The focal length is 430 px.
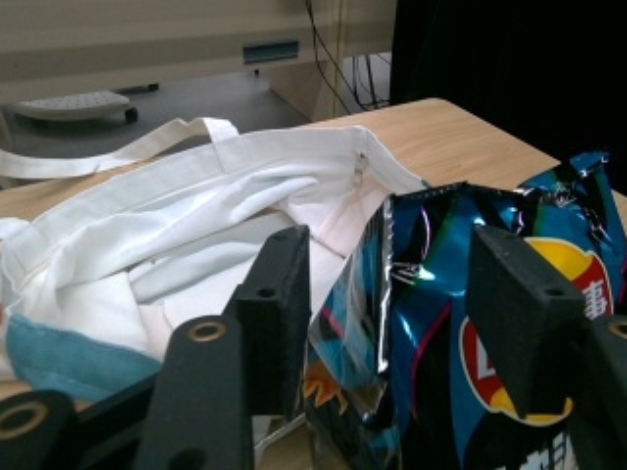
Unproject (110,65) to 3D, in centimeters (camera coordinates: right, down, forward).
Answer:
(-59.4, -49.9, 129.2)

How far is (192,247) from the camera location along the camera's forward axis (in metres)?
0.359

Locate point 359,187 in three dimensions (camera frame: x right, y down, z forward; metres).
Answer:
(0.044, -0.045, 0.398)

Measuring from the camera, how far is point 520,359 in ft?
0.246

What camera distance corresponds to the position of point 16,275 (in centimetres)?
27.4

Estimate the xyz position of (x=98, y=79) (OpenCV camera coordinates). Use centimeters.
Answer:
(-63.0, -46.0, 129.9)

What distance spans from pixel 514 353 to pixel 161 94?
2203 mm

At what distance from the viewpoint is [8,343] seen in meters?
0.199

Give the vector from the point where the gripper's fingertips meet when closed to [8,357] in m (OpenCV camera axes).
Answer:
(-0.155, 0.048, 0.089)

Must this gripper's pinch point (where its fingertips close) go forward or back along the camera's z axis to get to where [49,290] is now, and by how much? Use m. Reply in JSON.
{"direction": "forward", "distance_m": 0.168}

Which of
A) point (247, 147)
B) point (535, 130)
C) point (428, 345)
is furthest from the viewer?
point (535, 130)

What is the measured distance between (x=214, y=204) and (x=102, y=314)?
118 mm

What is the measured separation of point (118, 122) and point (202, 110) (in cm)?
34.6

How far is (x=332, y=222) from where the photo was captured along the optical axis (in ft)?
1.303

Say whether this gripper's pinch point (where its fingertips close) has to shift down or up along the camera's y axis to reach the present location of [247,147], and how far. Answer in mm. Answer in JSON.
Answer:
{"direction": "up", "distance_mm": 84}

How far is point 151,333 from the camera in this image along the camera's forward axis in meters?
0.305

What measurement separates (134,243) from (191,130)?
15.7cm

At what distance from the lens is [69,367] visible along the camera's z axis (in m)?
0.198

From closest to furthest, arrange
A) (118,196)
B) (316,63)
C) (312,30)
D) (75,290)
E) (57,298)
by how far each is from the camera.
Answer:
(57,298) → (75,290) → (118,196) → (312,30) → (316,63)

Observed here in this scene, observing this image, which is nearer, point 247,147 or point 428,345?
point 428,345

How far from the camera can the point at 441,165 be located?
1.731ft

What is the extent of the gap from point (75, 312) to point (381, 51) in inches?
66.15

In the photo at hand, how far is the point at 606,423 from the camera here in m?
0.058

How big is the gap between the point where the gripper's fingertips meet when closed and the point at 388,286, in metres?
0.007

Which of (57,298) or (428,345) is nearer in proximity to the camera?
(428,345)

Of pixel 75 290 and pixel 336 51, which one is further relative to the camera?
pixel 336 51

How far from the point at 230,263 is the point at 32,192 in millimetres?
239
